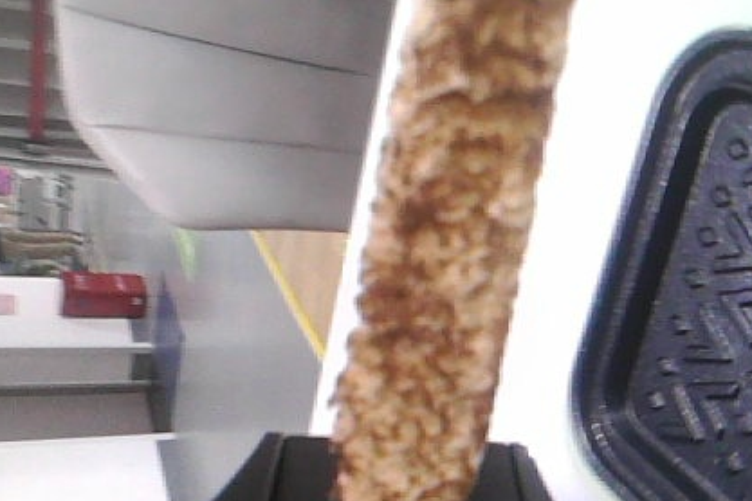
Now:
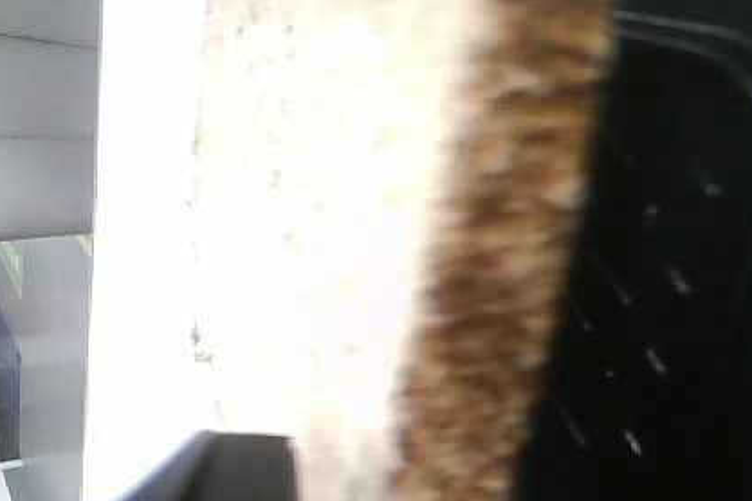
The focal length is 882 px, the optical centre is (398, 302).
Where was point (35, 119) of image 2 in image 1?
[263, 127]
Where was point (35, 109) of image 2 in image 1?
[264, 117]
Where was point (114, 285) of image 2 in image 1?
hidden
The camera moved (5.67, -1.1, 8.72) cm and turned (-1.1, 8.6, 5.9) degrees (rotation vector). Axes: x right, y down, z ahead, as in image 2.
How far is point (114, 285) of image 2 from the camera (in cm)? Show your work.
In image 1: hidden, so can't triangulate
Depth ≈ 51.1 cm
